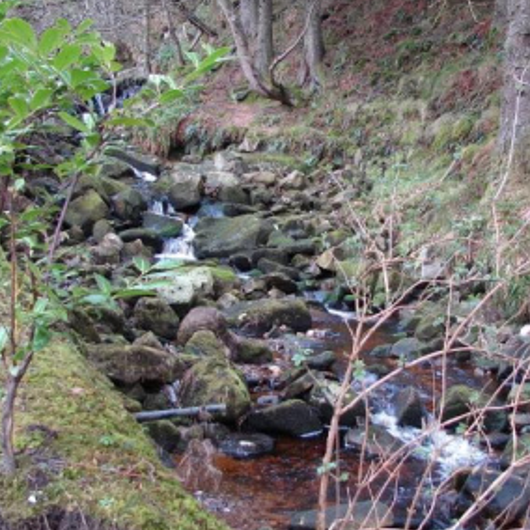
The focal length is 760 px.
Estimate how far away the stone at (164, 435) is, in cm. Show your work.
Edge pixels: (150, 421), (175, 452)
True span ~ 27.8 cm
Span in pixels = sqrt((175 - 150)**2 + (452 - 421)**2) = 40 px
Depth = focal length * true span / span in pixels = 760 * 27.8 / 40 = 528.2 cm
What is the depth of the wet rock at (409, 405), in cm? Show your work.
Edge pixels: (409, 387), (409, 427)
True span ~ 33.3 cm
Span in pixels = 427 - 387 = 40 px
Depth = focal length * true span / span in pixels = 760 * 33.3 / 40 = 632.7 cm
